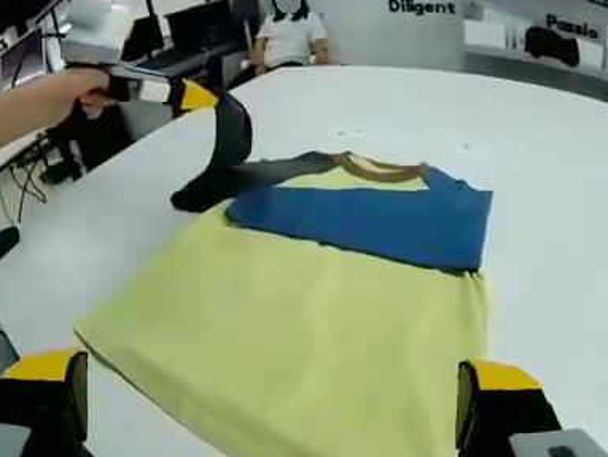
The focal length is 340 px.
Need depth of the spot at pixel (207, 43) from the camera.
~225.0 centimetres.

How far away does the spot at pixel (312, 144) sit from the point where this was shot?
~56.7 centimetres.

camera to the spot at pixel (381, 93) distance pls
~77.5 centimetres.

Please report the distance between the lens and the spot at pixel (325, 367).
~24.3 centimetres.

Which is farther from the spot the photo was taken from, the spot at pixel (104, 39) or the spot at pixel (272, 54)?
The spot at pixel (272, 54).

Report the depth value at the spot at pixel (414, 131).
~57.2 centimetres.

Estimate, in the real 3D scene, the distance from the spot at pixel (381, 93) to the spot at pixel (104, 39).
~67.8 centimetres.

